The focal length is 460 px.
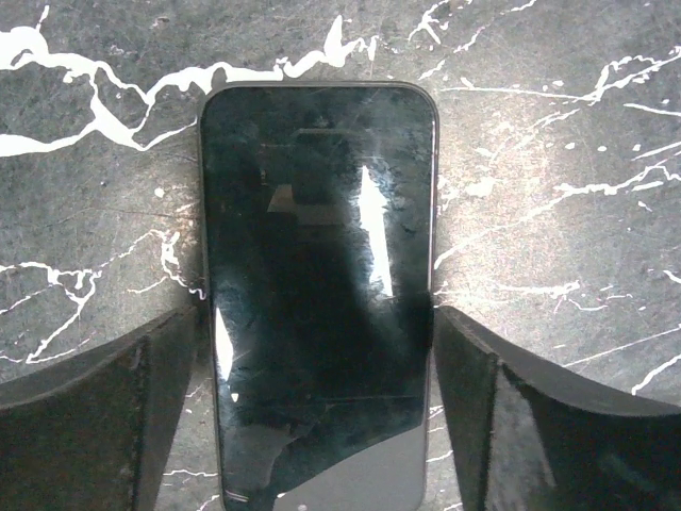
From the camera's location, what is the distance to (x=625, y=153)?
14.7 centimetres

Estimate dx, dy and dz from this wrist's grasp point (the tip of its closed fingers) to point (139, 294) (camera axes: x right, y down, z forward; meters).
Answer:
(-0.057, -0.006, 0.001)

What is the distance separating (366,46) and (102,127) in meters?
0.083

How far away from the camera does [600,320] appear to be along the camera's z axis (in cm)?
15.9

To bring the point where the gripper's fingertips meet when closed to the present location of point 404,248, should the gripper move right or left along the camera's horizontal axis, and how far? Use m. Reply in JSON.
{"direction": "right", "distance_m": 0.029}

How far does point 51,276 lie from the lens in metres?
0.147

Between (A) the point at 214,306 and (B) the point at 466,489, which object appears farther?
(A) the point at 214,306

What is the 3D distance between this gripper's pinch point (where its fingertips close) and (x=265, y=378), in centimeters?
2.6

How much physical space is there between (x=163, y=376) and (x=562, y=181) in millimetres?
133

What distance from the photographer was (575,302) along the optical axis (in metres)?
0.157

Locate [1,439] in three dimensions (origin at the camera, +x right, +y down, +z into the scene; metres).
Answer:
(-0.045, 0.024, 0.060)

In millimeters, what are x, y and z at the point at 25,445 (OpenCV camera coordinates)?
(-45, 27, 65)

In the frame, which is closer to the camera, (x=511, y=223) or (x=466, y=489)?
(x=466, y=489)

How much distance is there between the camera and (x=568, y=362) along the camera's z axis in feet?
0.530

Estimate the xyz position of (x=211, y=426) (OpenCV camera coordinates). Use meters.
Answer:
(-0.045, 0.060, 0.160)

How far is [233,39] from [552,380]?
0.402 ft

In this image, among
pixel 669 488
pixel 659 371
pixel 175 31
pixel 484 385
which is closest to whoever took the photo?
pixel 669 488

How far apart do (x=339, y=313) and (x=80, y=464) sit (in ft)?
0.273

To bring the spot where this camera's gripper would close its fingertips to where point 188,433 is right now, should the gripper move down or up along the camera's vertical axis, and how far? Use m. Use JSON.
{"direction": "down", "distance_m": 0.044}

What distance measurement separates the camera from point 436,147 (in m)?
0.142

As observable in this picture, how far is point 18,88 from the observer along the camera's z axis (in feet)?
0.444

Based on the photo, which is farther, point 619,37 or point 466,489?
point 619,37

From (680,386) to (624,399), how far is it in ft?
0.406

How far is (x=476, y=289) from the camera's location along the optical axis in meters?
0.154

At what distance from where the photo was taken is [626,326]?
15.9 cm

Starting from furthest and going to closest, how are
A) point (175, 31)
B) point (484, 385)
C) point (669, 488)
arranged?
1. point (175, 31)
2. point (484, 385)
3. point (669, 488)

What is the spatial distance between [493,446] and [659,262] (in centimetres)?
10.5
